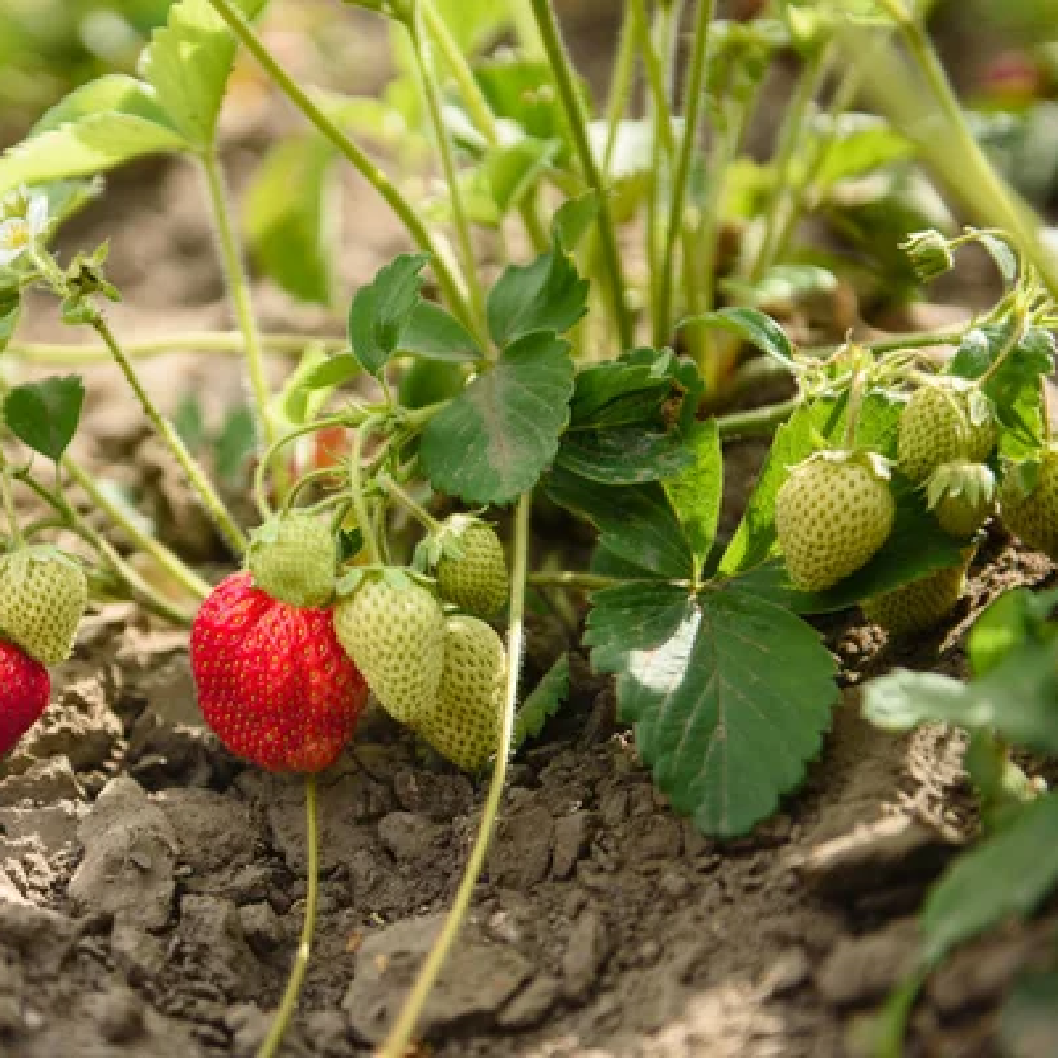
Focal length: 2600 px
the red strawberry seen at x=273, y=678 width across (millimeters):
28
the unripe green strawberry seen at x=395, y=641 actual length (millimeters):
26
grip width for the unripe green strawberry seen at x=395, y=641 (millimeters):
18
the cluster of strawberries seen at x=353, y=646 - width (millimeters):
55
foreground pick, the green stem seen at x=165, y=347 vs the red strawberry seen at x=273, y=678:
red strawberry
